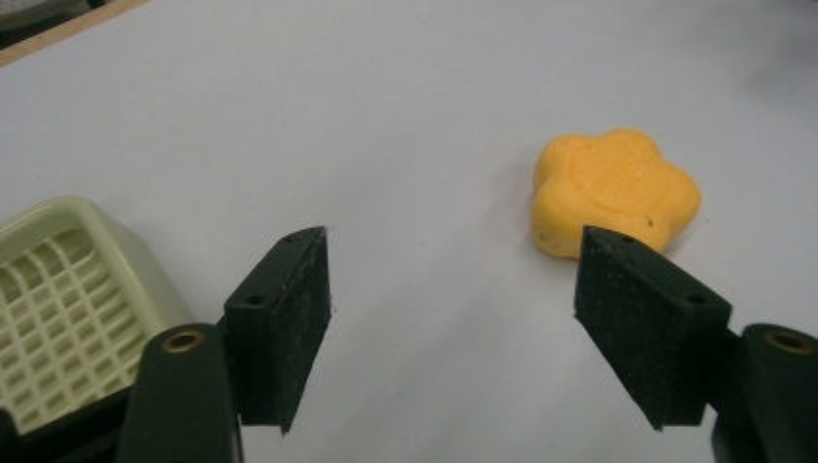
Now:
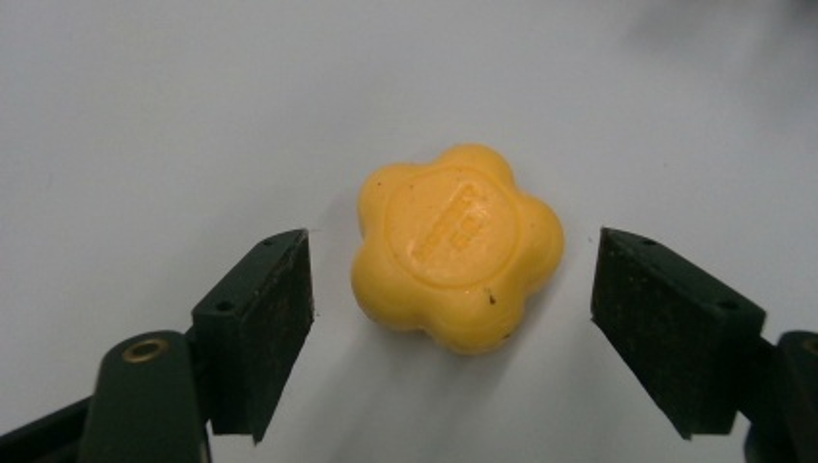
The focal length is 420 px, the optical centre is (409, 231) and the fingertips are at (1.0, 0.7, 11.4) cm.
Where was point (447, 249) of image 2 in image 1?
[616, 188]
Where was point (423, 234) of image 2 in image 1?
[598, 176]
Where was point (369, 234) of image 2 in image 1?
[555, 173]
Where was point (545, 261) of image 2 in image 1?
[686, 210]
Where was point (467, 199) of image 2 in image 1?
[630, 160]
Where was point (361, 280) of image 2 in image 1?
[550, 200]
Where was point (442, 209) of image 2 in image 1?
[612, 163]
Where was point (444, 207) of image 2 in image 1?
[613, 162]
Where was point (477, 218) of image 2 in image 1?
[637, 173]
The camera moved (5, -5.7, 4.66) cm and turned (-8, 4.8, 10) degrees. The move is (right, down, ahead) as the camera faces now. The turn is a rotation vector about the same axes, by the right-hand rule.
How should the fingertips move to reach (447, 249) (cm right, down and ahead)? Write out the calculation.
Match in image 1: (616, 188)
Lens distortion: small
Corrected for the turn = (616, 188) rotated by (8, -4.8, -10) degrees = (564, 98)
Disparity in y = 98 - 249 = -151 px
Pixels from centre = 98 - 231 = -133 px
Depth = (focal length · move down - pixels from centre · move ahead) / disparity = (420 · (-5.7) - (-133) · 4.66) / (-151) = (-2394 - (-619.78)) / (-151) = -1774.22 / (-151) = 11.7 cm
Right of the camera = (x - centre x) · depth / focal length = (447 - 409) · 11.7 / 420 = 1.1 cm
Down from the camera = (y - centre y) · depth / focal length = (249 - 231) · 11.7 / 420 = 0.5 cm
Offset = (right, down, depth) - fingertips = (1.1, 0.5, 11.7) - (1.0, 0.7, 11.4) = (0.1, -0.2, 0.3) cm
Would closing now pinch that exact spot? yes
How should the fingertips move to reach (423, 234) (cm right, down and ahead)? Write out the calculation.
Match in image 1: (598, 176)
Lens distortion: small
Corrected for the turn = (598, 176) rotated by (8, -4.8, -10) degrees = (545, 89)
Disparity in y = 89 - 234 = -145 px
Pixels from centre = 89 - 231 = -142 px
Depth = (focal length · move down - pixels from centre · move ahead) / disparity = (420 · (-5.7) - (-142) · 4.66) / (-145) = (-2394 - (-661.72)) / (-145) = -1732.28 / (-145) = 11.9 cm
Right of the camera = (x - centre x) · depth / focal length = (423 - 409) · 11.9 / 420 = 0.4 cm
Down from the camera = (y - centre y) · depth / focal length = (234 - 231) · 11.9 / 420 = 0.1 cm
Offset = (right, down, depth) - fingertips = (0.4, 0.1, 11.9) - (1.0, 0.7, 11.4) = (-0.6, -0.6, 0.5) cm
Would closing now pinch that exact spot? maybe
